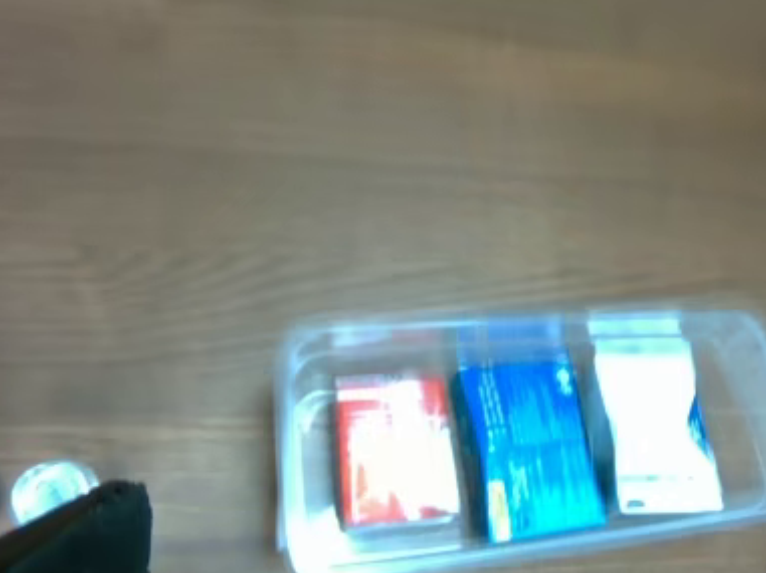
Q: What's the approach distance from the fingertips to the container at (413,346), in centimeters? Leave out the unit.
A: 33.4
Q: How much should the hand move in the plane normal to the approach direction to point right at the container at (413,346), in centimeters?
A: left by 3.4; down by 17.3
